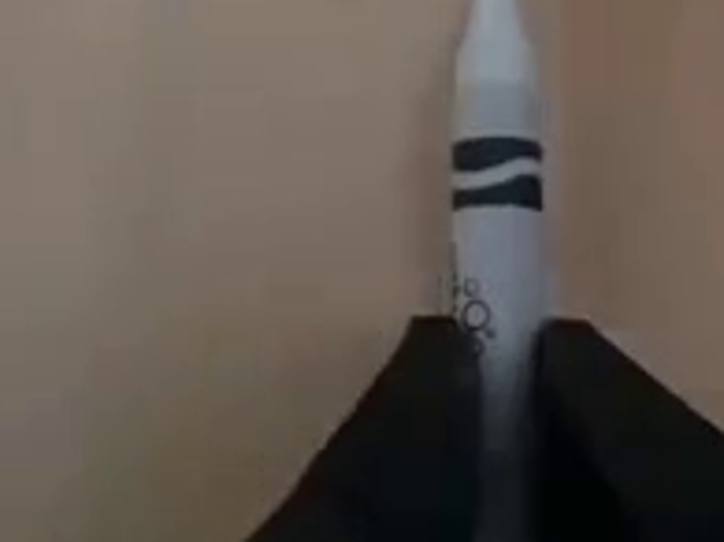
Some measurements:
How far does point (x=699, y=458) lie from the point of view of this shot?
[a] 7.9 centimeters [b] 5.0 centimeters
a
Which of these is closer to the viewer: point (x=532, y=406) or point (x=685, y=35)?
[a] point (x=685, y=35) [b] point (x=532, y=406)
b
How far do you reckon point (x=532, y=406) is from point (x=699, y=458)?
2.1 centimeters.
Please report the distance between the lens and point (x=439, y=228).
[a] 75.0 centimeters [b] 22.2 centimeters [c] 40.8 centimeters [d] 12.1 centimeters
d
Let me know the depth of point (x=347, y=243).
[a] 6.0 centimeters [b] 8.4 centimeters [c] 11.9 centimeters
c
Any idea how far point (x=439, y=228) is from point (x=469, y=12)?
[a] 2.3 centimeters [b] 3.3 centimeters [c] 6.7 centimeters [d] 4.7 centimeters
a
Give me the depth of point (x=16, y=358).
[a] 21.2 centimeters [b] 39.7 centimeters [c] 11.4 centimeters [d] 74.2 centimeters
c
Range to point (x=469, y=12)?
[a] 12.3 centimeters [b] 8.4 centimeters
a
